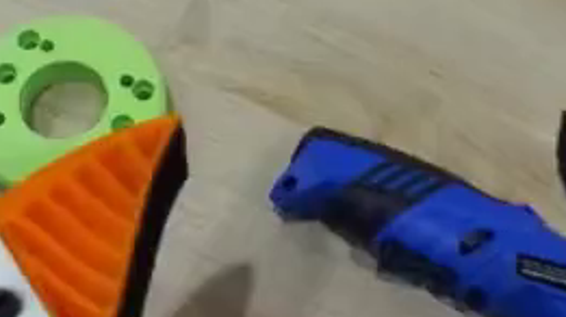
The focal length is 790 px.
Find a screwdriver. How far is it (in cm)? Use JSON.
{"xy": [439, 239], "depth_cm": 34.1}
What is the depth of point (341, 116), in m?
0.398
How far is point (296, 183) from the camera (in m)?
0.357
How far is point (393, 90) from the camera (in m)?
0.410
